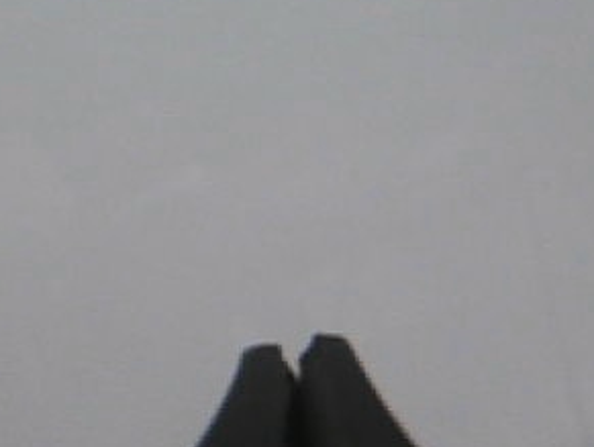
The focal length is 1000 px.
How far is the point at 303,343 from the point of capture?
0.984 feet

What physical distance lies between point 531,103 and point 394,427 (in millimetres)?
181

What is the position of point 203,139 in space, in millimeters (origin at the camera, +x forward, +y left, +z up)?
(285, 27, 24)

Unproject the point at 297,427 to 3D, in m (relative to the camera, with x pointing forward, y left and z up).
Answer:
(0.095, 0.000, -0.019)

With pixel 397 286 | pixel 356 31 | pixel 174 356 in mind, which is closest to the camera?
pixel 356 31

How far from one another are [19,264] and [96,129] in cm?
5.3

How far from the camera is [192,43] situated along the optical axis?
0.905 ft

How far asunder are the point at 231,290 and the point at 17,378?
8.1 cm

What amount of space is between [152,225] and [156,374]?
1.93 inches

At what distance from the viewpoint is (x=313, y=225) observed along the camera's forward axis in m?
0.286

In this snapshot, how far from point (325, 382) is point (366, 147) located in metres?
0.177

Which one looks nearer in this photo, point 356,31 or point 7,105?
point 356,31

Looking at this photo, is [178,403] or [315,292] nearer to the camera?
[315,292]

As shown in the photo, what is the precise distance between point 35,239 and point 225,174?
0.217ft

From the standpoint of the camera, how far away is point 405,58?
0.263 m

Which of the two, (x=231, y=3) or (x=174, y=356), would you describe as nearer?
(x=231, y=3)

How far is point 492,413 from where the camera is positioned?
291 mm

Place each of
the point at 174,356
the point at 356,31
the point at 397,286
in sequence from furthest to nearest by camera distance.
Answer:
the point at 174,356
the point at 397,286
the point at 356,31

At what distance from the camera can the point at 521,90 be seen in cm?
25.9

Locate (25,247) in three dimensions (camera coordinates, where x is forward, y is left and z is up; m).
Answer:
(0.311, 0.084, -0.007)

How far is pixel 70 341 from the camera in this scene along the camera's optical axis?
0.318m

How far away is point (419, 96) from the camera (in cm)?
26.6

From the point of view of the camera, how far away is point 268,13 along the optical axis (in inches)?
10.53
